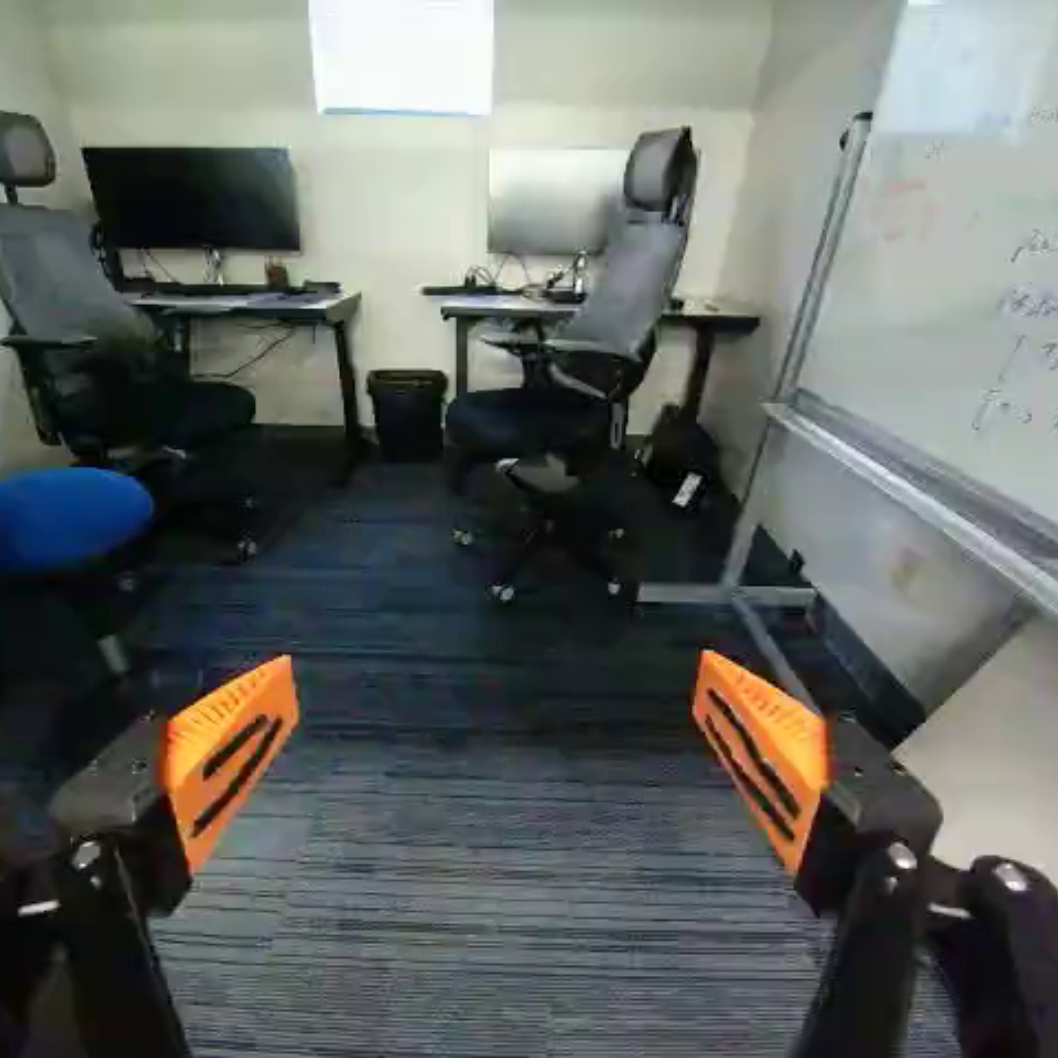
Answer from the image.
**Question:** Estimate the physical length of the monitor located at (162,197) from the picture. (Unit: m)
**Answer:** approx. 0.80 m

